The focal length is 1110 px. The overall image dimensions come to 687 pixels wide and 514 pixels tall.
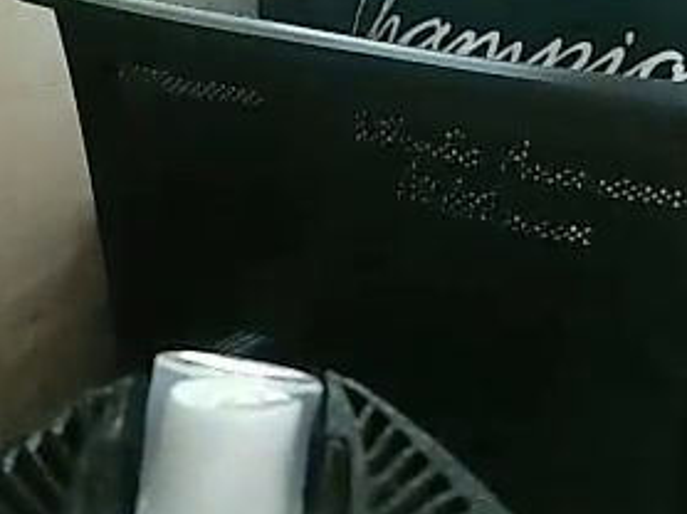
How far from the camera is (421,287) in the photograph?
578mm

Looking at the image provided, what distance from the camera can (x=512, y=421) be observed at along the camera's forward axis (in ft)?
1.965

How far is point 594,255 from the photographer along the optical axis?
548mm

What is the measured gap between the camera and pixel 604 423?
0.589 m

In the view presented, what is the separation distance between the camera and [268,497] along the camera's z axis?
0.130m

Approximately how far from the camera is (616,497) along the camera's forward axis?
0.605 metres

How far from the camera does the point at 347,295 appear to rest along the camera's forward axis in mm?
590

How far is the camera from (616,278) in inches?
21.81
